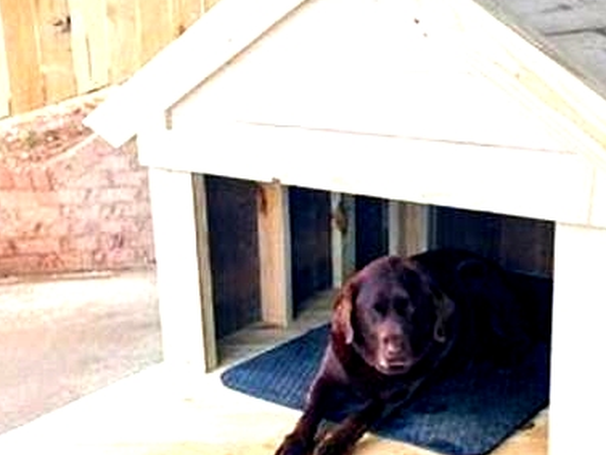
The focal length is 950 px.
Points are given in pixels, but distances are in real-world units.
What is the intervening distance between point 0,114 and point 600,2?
9.89ft

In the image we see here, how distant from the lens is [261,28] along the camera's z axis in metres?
2.23

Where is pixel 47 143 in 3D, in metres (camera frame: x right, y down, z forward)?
(-1.18, -0.38, 4.61)

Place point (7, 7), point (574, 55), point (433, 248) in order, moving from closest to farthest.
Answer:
point (574, 55) < point (433, 248) < point (7, 7)

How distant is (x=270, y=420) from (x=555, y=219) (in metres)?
0.93

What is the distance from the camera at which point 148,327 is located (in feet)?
12.9

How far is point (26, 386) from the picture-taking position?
134 inches

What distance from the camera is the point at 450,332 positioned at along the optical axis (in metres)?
2.39

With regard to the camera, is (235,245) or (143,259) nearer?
(235,245)

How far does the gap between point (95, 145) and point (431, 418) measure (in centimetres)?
272

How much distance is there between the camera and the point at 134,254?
188 inches

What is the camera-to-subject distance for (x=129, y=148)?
15.2ft

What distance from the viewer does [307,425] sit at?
2263mm

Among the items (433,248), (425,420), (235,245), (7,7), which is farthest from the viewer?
(7,7)

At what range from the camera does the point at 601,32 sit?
2.20 m

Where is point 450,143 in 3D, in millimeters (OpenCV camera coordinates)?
(317, -179, 2034)

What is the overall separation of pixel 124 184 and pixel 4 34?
0.83 m

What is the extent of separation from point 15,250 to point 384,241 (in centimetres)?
202

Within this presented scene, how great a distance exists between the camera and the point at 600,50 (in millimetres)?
2073

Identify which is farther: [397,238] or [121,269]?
[121,269]

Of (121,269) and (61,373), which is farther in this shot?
(121,269)

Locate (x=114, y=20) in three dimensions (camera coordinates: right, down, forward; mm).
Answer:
(-860, -953, 4602)

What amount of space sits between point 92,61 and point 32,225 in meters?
0.82
